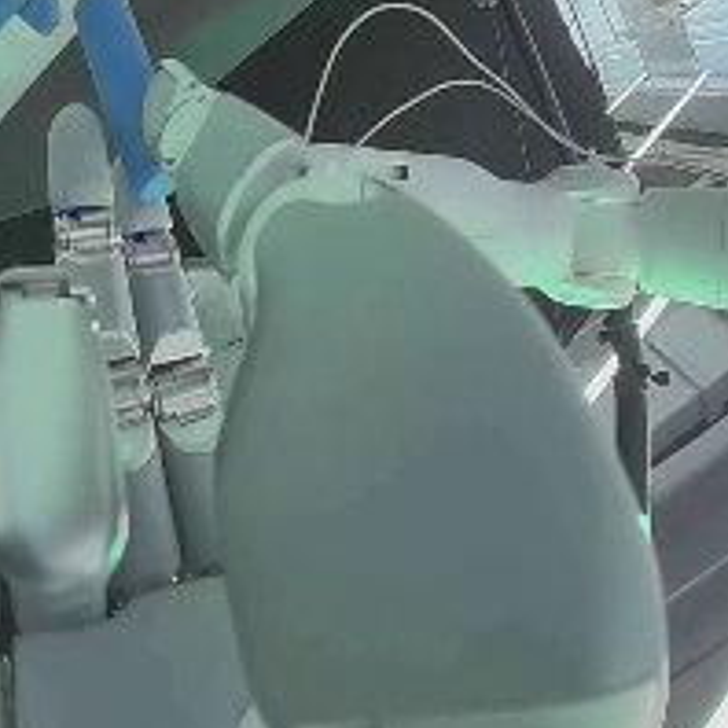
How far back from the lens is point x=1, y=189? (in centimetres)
Around 38.2 centimetres.

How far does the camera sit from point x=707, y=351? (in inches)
Around 121.5 inches.

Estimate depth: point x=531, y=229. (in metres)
Around 0.417 metres.

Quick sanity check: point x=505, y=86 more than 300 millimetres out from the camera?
Yes.

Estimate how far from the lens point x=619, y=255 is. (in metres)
Around 0.441 metres.

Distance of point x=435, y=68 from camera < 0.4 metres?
No.

